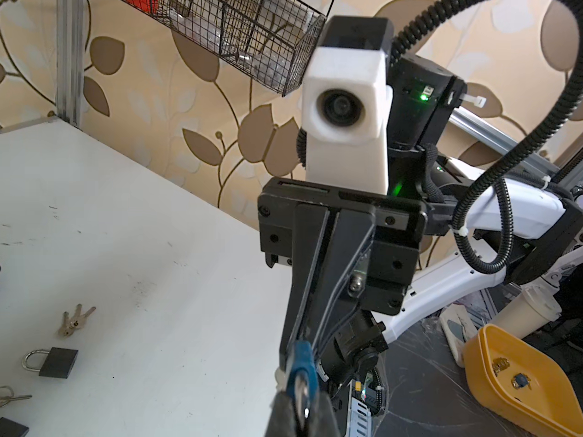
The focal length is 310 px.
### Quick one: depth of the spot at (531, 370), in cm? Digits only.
68.3

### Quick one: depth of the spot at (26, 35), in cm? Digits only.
64.2

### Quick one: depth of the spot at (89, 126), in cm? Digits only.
82.2

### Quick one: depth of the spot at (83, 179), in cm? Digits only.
63.2

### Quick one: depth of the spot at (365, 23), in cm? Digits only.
13.5

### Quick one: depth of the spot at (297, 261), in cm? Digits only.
15.2

